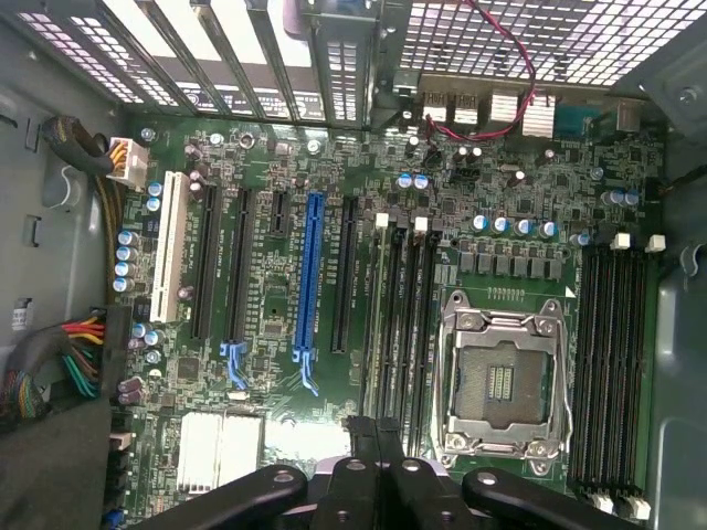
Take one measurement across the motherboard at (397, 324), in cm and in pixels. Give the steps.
True span ≈ 30.5 cm
Edges: (134, 319), (653, 330)
Span in the image = √((653 − 134)² + (330 − 319)²) = 519 px
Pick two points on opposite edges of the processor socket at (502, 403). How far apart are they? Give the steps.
True span ≈ 8.4 cm
Edges: (497, 457), (511, 312)
Span in the image = √((511 − 497)² + (457 − 312)²) = 146 px
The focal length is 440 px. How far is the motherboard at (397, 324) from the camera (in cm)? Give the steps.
Distance from the camera = focal length × true span ÷ span in the image = 440 × 30.5 ÷ 519 = 25.9 cm
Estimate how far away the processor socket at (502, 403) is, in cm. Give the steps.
Distance from the camera = focal length × true span ÷ span in the image = 440 × 8.4 ÷ 146 = 25.3 cm
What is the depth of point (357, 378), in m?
0.254
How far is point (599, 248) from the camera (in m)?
0.246
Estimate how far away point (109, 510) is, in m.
0.247
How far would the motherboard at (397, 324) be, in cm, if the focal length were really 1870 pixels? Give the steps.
Distance from the camera = focal length × true span ÷ span in the image = 1870 × 30.5 ÷ 519 = 109.9 cm
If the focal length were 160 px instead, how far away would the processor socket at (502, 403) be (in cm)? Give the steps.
Distance from the camera = focal length × true span ÷ span in the image = 160 × 8.4 ÷ 146 = 9.2 cm
